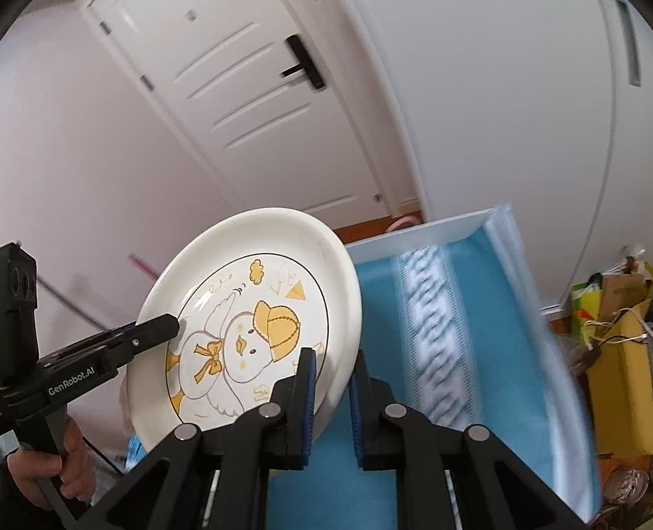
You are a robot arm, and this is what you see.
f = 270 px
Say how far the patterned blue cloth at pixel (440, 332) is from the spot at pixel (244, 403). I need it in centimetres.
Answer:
20.5 centimetres
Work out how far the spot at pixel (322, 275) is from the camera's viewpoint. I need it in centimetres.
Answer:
13.0 centimetres
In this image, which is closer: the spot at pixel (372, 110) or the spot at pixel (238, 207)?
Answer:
The spot at pixel (372, 110)
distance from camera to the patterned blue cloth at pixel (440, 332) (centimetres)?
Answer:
25.4 centimetres
